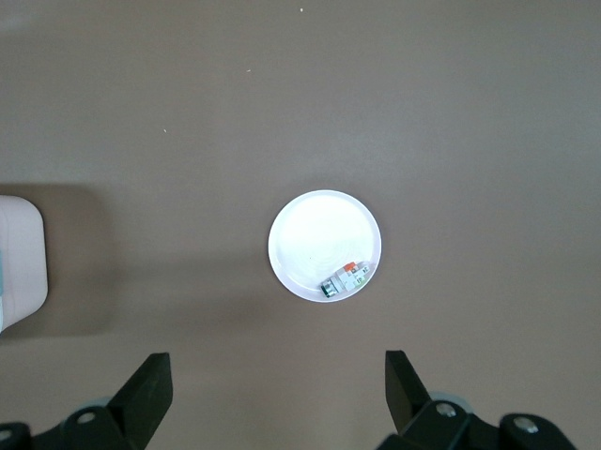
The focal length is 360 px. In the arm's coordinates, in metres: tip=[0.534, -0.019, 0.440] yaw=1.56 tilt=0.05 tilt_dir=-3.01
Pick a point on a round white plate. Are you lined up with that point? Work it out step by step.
Round white plate: pixel (309, 233)
Going straight down, the gripper lands at: (295, 244)
Gap right in the image: about 0.023 m
Gap up in the image: about 0.018 m
Image right, in the arm's axes = (cos(yaw), sin(yaw)) = (cos(1.56), sin(1.56)) = (0.011, 1.000)
Image up, in the arm's axes = (-sin(yaw), cos(yaw)) = (-1.000, 0.011)
Move = gap right * image right + gap up * image up = 0.023 * (0.011, 1.000) + 0.018 * (-1.000, 0.011) = (-0.018, 0.023) m
Target = tip + move = (0.534, -0.019) + (-0.018, 0.023) = (0.516, 0.004) m
Length of the move = sqrt((-0.018)^2 + 0.023^2) = 0.029 m
Lined up (within 0.02 m)? 0.029 >= 0.02, so no
